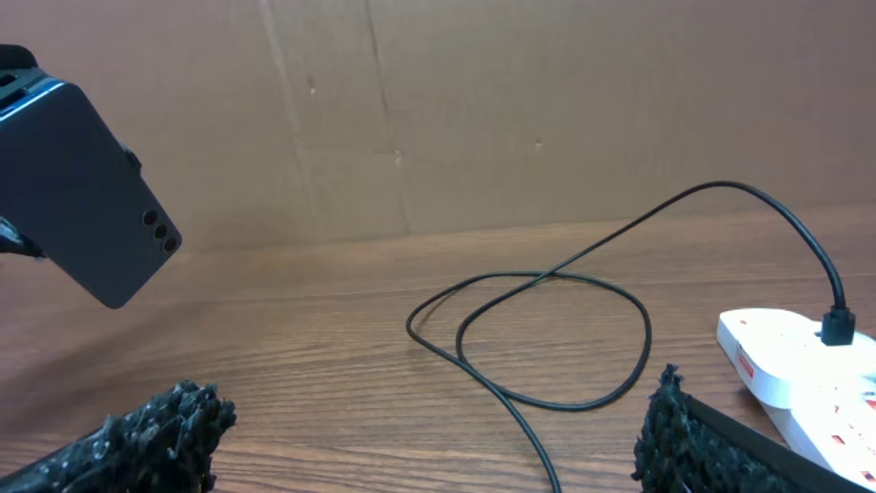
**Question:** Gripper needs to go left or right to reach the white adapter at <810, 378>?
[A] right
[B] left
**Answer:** A

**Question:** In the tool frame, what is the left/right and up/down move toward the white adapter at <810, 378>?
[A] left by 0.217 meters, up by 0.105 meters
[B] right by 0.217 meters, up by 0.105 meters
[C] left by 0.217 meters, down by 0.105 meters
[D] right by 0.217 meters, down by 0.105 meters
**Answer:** D

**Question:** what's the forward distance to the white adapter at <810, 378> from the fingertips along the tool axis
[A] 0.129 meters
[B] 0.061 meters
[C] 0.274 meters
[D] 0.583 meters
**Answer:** A

